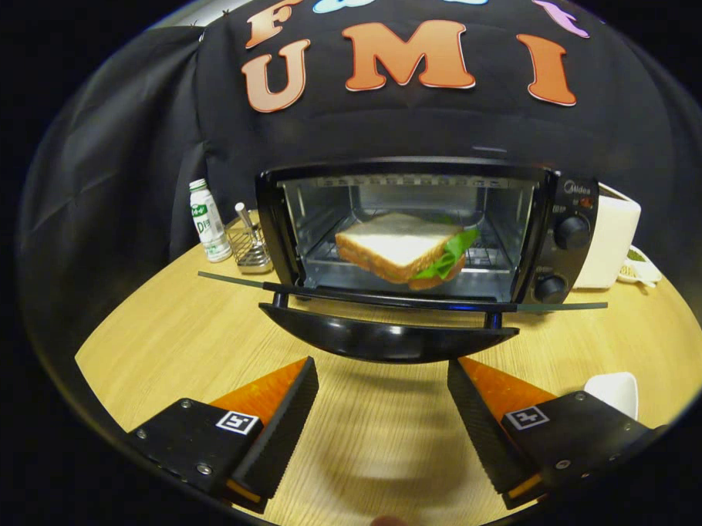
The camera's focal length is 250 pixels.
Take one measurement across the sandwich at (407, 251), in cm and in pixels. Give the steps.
True size ≈ 12.8 cm
Edge pixels: (335, 236), (464, 263)
Size in the image = √((464 − 335)² + (263 − 236)²) = 132 px
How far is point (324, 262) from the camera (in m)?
0.272
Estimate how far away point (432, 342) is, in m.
0.107
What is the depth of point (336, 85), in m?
0.512
